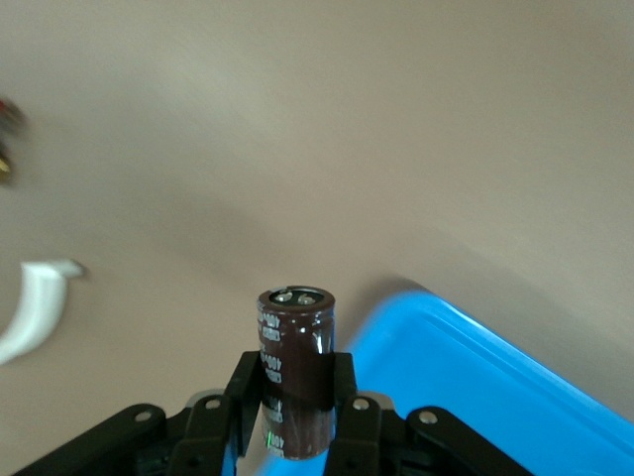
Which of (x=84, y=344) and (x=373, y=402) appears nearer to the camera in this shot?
(x=373, y=402)

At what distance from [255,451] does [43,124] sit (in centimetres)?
33.7

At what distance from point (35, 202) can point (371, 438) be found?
36.4cm

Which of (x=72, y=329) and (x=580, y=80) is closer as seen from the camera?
(x=580, y=80)

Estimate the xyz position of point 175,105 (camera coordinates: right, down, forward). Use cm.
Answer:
(-11.7, -11.1, 31.0)

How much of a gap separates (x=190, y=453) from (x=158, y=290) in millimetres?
265

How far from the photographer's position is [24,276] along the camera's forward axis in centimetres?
34.3

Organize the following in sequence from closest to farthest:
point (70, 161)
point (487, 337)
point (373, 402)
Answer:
point (373, 402) → point (487, 337) → point (70, 161)

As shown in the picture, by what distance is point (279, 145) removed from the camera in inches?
11.94

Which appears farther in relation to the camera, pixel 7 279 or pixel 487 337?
pixel 7 279

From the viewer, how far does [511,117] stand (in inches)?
11.05

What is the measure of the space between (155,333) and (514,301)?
299 mm

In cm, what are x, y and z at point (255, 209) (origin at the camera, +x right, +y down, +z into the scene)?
(-5.3, -2.6, 31.1)

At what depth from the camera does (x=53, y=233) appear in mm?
335

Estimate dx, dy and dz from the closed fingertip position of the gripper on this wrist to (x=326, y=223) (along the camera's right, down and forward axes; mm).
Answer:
(15, -77, 141)

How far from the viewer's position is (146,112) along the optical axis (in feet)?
1.027

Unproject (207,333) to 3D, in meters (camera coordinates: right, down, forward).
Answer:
(-0.097, 0.078, 0.328)

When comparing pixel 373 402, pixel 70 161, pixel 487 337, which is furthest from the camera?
pixel 70 161

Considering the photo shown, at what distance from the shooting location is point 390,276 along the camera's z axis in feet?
0.997

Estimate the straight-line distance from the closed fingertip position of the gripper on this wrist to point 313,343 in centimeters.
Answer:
3.7

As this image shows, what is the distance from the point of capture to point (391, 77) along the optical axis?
28.8 cm

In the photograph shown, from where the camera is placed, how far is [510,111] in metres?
0.280

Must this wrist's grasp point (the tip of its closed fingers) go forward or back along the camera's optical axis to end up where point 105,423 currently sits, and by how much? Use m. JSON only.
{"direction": "back", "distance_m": 0.059}

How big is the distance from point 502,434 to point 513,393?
36 mm

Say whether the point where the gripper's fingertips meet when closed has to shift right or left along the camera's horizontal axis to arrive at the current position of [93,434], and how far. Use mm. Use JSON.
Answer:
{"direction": "left", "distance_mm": 50}

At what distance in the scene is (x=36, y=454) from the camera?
36.2cm

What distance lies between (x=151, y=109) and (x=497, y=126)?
27.2 cm
